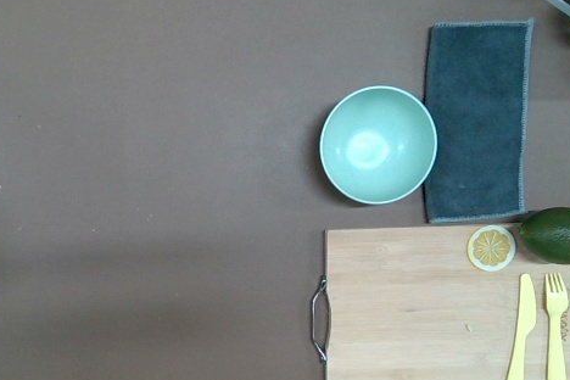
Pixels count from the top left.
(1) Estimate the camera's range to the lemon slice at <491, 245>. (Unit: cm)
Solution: Its depth is about 58.8 cm.
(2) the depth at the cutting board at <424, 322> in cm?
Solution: 60.5 cm, roughly.
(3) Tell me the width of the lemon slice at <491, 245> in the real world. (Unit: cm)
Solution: I'd say 5.9 cm.
